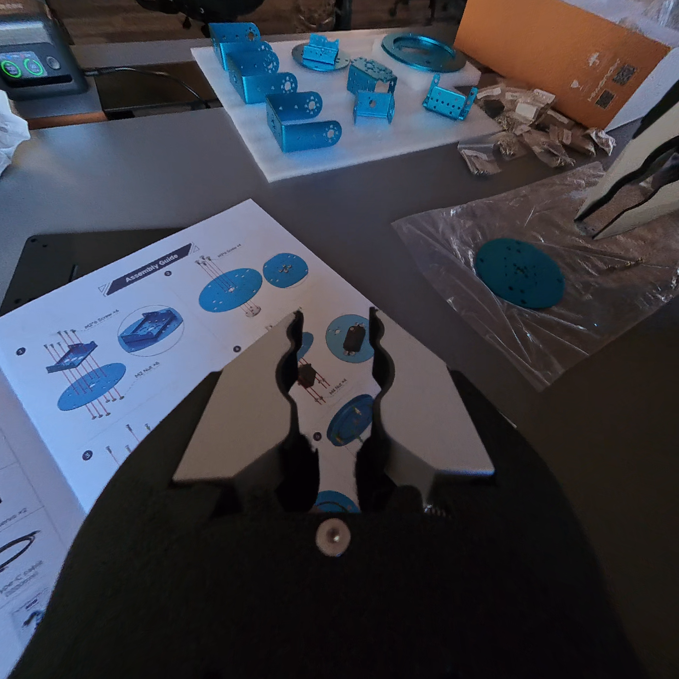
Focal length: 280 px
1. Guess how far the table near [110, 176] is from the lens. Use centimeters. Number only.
25.9
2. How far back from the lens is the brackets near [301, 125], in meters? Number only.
0.276
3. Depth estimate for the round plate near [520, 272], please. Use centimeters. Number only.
25.7
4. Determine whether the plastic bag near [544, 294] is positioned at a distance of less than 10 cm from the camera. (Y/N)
N
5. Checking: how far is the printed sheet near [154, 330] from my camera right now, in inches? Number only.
7.7
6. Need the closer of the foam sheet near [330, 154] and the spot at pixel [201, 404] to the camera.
spot at pixel [201, 404]
